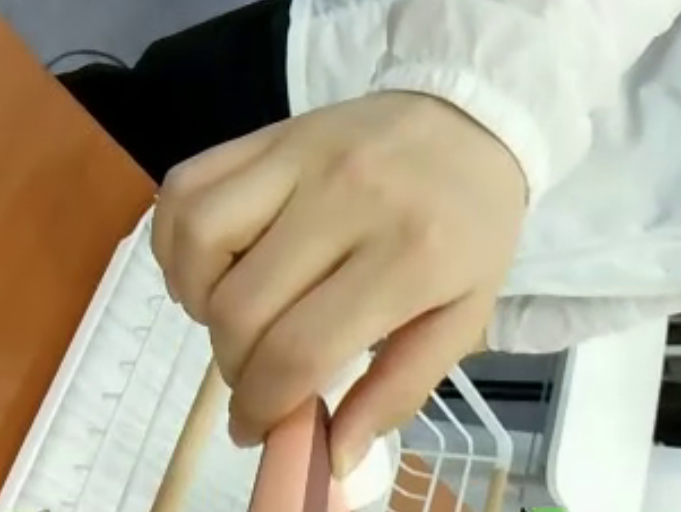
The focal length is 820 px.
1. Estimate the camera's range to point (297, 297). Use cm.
Approximately 24.8 cm
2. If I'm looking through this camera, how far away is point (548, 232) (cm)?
Approximately 66.1 cm
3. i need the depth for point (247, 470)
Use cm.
Approximately 65.9 cm
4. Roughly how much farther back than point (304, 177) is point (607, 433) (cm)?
Approximately 115.4 cm
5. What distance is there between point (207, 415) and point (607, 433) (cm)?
Approximately 114.7 cm
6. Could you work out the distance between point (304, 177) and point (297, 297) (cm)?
Approximately 3.8 cm
